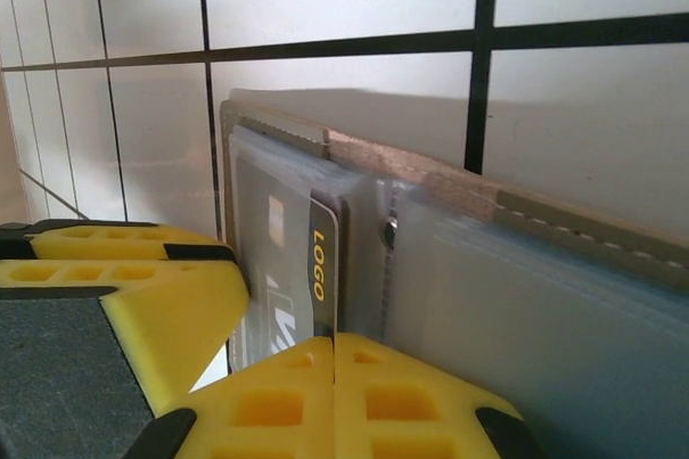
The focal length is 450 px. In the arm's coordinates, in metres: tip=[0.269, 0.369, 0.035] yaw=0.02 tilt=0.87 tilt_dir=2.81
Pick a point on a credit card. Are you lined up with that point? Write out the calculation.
Credit card: pixel (325, 257)
Where the gripper would land if it went straight down: (370, 342)
Offset right in the image ≈ -0.005 m
Offset up in the image ≈ 0.021 m
Image right, in the arm's axes = (cos(yaw), sin(yaw)) = (cos(0.02), sin(0.02)) = (1.000, 0.020)
Image up, in the arm's axes = (-sin(yaw), cos(yaw)) = (-0.020, 1.000)
Move = offset right × image right + offset up × image up = -0.005 × (1.000, 0.020) + 0.021 × (-0.020, 1.000) = (-0.005, 0.021) m
Target = tip + move = (0.269, 0.369) + (-0.005, 0.021) = (0.264, 0.390) m
Length of the move = √((-0.005)² + 0.021²) = 0.022 m
Lined up (within 0.02 m)? 0.022 ≥ 0.02, so no
